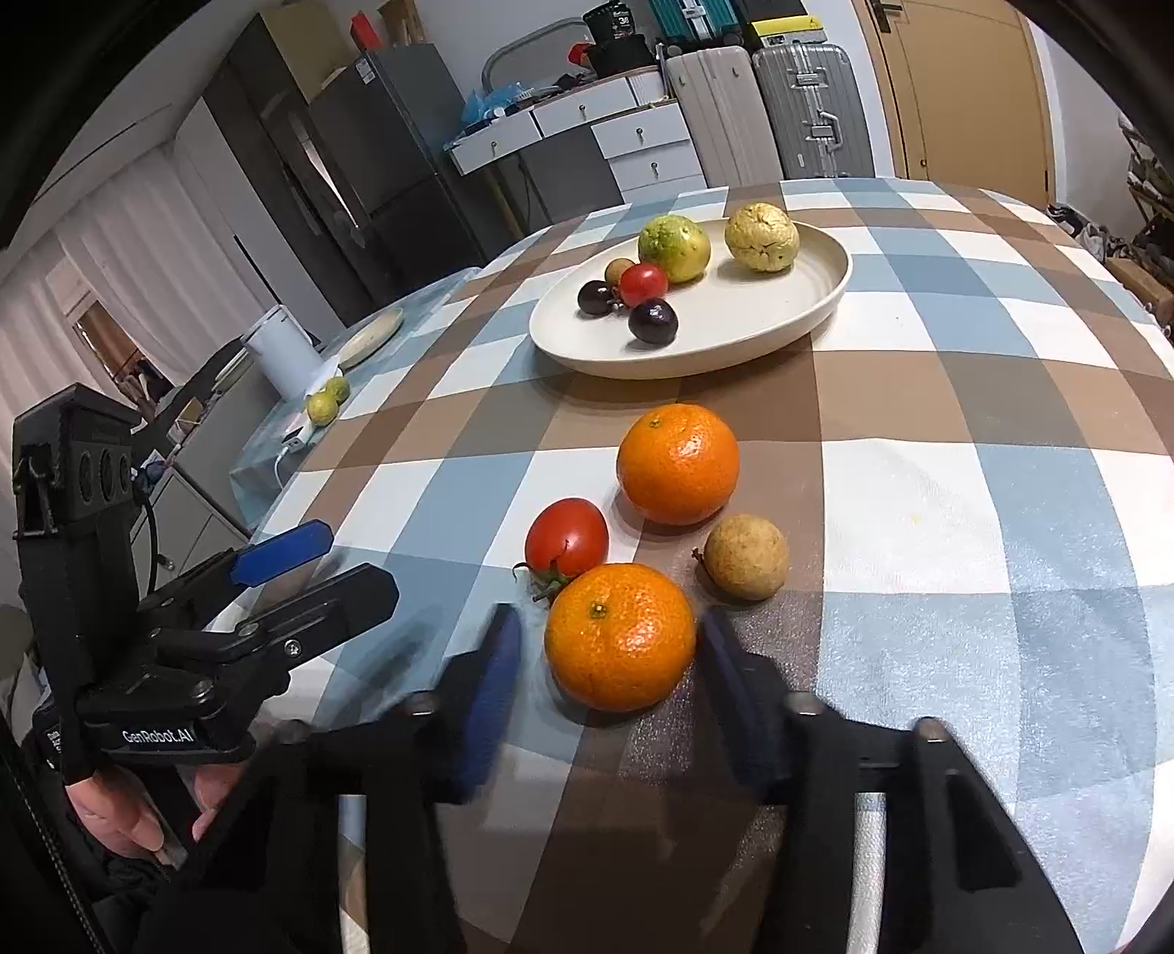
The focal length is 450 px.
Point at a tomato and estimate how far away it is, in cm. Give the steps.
Location: (566, 539)
Opposite edges: (526, 561), (605, 518)
Apparent size = √((605 − 526)² + (561 − 518)²) = 90 px
True size ≈ 3.0 cm
Distance from the camera = focal length × true size / apparent size = 450 × 3.0 / 90 = 15.0 cm
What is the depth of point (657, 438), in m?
0.143
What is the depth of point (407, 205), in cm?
174.6
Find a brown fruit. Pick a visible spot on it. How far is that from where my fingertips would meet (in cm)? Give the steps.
Where the fingertips would meet: at (612, 632), depth ≈ 12.9 cm
Brown fruit: at (745, 554), depth ≈ 12.5 cm
Forward = object depth − fingertip depth = 12.5 − 12.9 = -0.4 cm
Right of the fingertips ≈ 3.8 cm
Down from the fingertips ≈ -2.3 cm
Straight-line distance = √(forward² + right² + down²) = √((-0.4)² + 3.8² + (-2.3)²) = 4.5 cm
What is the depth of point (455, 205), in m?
1.711
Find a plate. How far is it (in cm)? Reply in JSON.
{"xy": [734, 346], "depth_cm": 18.1}
